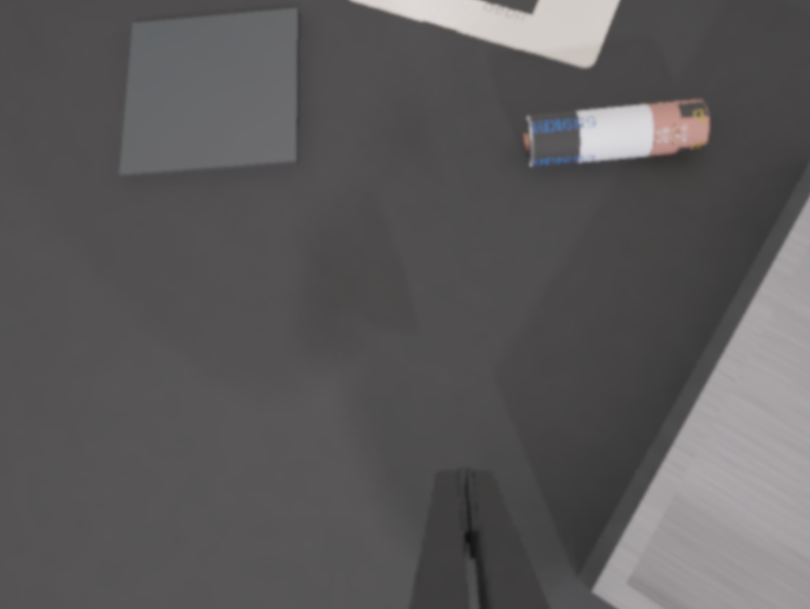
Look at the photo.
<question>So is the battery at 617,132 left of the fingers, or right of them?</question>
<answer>right</answer>
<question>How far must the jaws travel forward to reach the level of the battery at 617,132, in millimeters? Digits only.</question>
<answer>77</answer>
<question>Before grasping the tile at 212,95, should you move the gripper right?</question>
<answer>No.</answer>
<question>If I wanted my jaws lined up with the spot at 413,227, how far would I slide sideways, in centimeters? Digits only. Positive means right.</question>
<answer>-1.0</answer>
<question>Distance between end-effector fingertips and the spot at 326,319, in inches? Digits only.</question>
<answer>2.6</answer>
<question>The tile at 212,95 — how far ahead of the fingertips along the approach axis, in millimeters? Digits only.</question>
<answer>113</answer>
